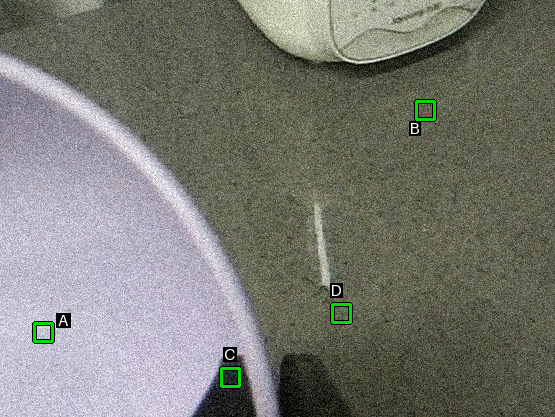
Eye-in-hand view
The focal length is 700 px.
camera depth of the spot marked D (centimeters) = 45.8
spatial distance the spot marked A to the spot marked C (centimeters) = 7.5
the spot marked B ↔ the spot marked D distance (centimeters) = 20.4
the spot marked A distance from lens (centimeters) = 16.4
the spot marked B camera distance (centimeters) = 57.6
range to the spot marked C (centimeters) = 10.5
